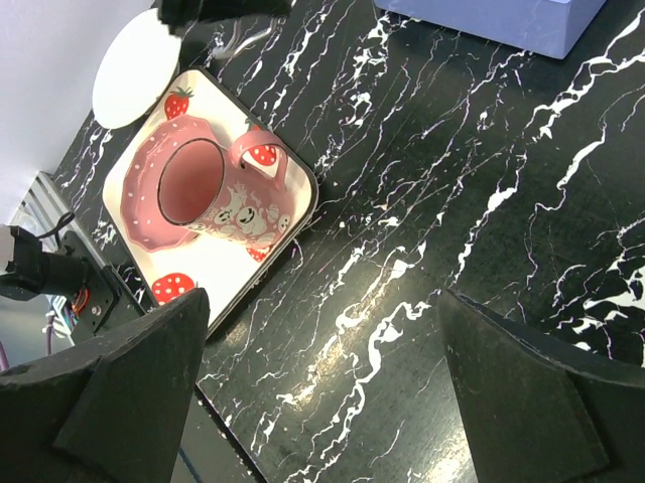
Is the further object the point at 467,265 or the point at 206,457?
the point at 206,457

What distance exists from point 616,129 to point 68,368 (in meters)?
0.39

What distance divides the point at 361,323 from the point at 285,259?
0.12m

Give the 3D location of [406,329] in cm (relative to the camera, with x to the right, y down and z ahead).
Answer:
(7.4, 7.7, 36.4)

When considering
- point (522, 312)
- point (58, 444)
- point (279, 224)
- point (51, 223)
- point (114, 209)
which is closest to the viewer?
point (58, 444)

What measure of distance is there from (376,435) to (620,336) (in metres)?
0.21

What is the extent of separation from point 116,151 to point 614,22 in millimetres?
685

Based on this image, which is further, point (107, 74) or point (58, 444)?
point (107, 74)

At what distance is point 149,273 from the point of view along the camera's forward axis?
0.54m

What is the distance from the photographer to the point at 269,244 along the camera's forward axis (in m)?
0.44

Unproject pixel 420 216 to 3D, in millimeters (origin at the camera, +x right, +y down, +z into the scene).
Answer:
(91, -28, 381)

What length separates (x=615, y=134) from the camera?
1.036 ft

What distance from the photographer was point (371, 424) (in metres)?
0.36

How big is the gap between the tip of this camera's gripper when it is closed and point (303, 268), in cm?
28.5

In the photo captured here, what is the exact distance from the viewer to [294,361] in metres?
0.41

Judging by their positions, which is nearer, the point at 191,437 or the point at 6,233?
the point at 191,437

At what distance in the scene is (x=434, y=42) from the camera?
41.4cm

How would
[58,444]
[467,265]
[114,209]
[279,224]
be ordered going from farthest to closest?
[114,209] → [279,224] → [467,265] → [58,444]

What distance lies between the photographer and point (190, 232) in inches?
19.68

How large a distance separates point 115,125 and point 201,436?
47.5 cm

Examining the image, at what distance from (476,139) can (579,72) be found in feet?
0.32

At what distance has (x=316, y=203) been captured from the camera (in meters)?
0.42

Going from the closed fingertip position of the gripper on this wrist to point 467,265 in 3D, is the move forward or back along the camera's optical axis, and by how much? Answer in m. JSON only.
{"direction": "forward", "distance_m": 0.201}

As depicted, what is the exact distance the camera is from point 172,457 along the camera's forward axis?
115 millimetres

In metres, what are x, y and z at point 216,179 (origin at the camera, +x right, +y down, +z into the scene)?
(-0.118, -0.071, 0.421)

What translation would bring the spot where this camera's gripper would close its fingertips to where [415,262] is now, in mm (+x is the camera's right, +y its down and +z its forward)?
(86, -4, 224)

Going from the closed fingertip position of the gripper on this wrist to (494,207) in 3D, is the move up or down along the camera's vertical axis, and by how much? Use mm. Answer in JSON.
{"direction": "up", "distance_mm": 53}
